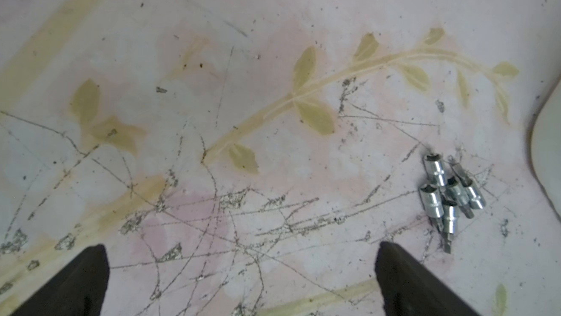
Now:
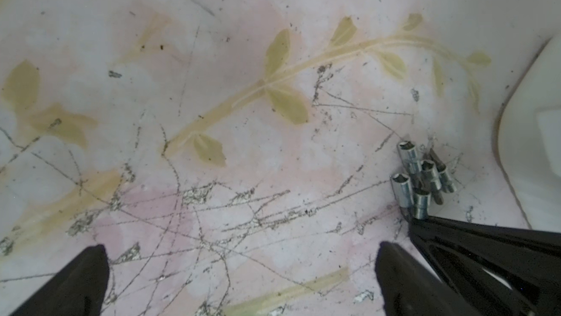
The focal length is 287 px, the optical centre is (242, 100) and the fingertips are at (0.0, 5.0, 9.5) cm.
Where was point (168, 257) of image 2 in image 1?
[206, 257]
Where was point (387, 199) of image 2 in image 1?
[416, 210]
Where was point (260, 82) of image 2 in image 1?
[289, 95]
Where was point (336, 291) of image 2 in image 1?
[367, 300]
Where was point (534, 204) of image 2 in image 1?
out of view
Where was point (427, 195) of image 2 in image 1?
[456, 207]
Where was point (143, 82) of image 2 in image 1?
[185, 97]
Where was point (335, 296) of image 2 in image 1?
[366, 306]
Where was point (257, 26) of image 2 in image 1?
[285, 44]
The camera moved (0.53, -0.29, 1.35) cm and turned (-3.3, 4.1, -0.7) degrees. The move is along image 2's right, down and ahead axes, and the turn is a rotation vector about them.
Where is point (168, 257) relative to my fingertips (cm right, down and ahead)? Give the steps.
Same point in image 1: (206, 257)
Lens distortion: small
Without the rotation = (206, 257) rotated by (3.3, -4.1, 0.7) degrees = (184, 237)
Disparity in y = 237 - 257 = -20 px
Pixels from centre = 237 - 100 = 137 px
Depth = (focal length × move down - pixels from centre × move ahead) / disparity = (287 × (-0.29) - 137 × 1.35) / (-20) = (-83.23 - 184.95) / (-20) = -268.18 / (-20) = 13.4 cm
Right of the camera ≈ -3.4 cm
Down from the camera ≈ 6.9 cm
Offset = (right, down, depth) - fingertips = (-3.4, 6.9, 13.4) - (0.0, 5.0, 9.5) = (-3.4, 1.9, 3.9) cm
Would the fingertips close on that exact spot? no
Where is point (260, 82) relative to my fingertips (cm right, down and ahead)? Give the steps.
Same point in image 1: (289, 95)
Lens distortion: small
Without the rotation = (289, 95) rotated by (3.3, -4.1, 0.7) degrees = (268, 79)
Disparity in x = 268 - 260 = 8 px, too small to triangulate
Estimated depth ≈ 15.0 cm
Right of the camera = (x - centre x) × depth / focal length = (260 - 242) × 15.0 / 287 = 0.9 cm
Down from the camera = (y - centre y) × depth / focal length = (82 - 100) × 15.0 / 287 = -0.9 cm
Offset = (right, down, depth) - fingertips = (0.9, -0.9, 15.0) - (0.0, 5.0, 9.5) = (0.9, -5.9, 5.5) cm
Would the fingertips close on that exact spot? no
